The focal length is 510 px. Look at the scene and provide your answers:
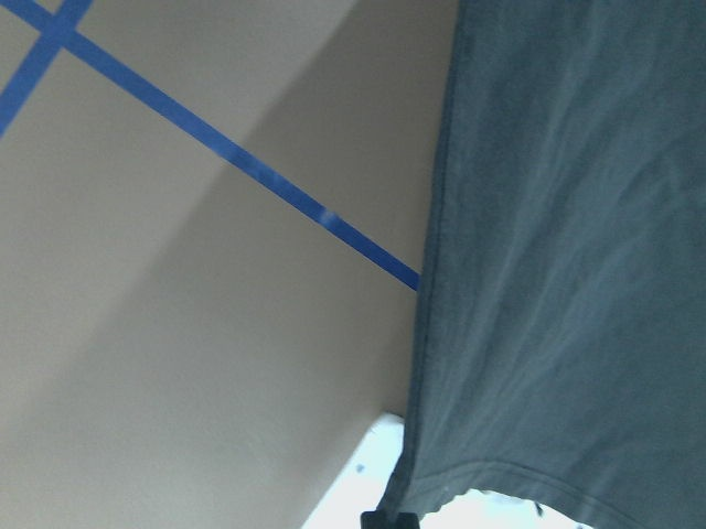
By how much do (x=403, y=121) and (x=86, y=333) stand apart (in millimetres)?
223

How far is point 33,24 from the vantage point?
25.2cm

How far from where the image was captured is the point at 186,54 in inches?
10.82

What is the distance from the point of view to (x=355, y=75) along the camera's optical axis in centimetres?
30.6

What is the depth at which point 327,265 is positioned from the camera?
32.5cm

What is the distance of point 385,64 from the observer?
0.309 meters

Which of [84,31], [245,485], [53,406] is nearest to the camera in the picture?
[84,31]

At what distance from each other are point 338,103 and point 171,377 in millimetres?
192

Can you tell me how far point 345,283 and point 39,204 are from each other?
0.580 feet

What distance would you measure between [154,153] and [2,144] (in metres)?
0.072

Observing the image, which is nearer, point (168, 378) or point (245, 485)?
point (168, 378)

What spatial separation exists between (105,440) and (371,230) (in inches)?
8.03

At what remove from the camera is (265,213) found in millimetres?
306

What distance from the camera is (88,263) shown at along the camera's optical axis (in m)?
0.281

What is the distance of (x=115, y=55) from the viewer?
0.865 ft

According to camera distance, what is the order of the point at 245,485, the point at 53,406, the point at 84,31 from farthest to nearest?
1. the point at 245,485
2. the point at 53,406
3. the point at 84,31

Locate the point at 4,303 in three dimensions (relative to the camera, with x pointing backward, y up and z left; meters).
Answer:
(-0.271, -0.019, 0.185)

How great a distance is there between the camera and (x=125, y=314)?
0.958 feet

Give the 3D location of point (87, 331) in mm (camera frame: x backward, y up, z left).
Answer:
(-287, -36, 149)

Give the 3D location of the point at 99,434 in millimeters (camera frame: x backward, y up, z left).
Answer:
(-302, -99, 149)

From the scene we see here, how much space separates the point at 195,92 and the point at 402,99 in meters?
0.121

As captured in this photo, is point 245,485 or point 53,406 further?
point 245,485
